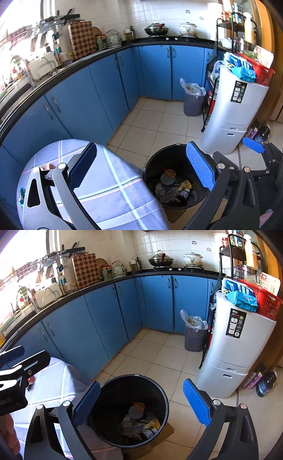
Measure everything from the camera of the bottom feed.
1. Depth of the orange scrap at [139, 407] from the viewer in millimeters? Digits only.
426
2. Need depth of pixel [176, 399] from the camera. Answer in millimeters. Digits only.
735
3. Give me the range from the camera to pixel [87, 325]. Answer in millimeters. Digits only.
769
